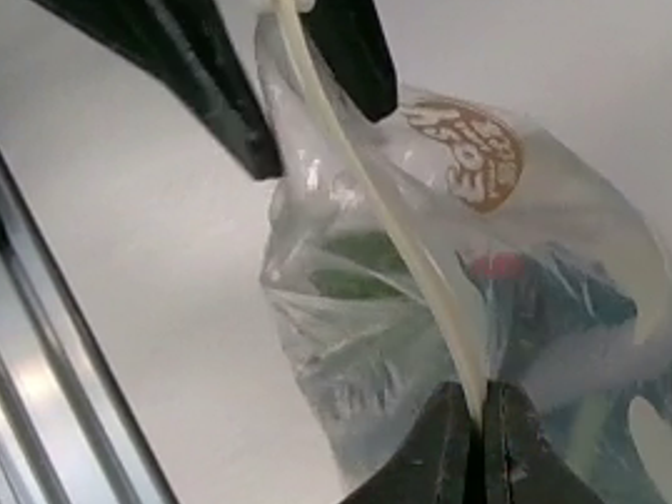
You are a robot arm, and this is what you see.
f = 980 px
What depth would a depth sensor at the camera report for the spot at pixel (91,278)? Use mm.
530 mm
What depth would a depth sensor at the camera report for the spot at pixel (216,250)? Use mm.
520 mm
What depth would a depth sensor at the camera report for the spot at pixel (575,140)? Use mm.
496 mm
What depth would a depth sensor at the camera report for the spot at pixel (316,343)? Use mm.
171 mm
What depth would a depth sensor at the camera report for the spot at pixel (48,173)? Use mm.
555 mm
What depth would a depth sensor at the camera report for the spot at pixel (600,18)? Use mm.
516 mm
I want to know how far the spot at pixel (13,63) is from the camera. Use mm.
583 mm
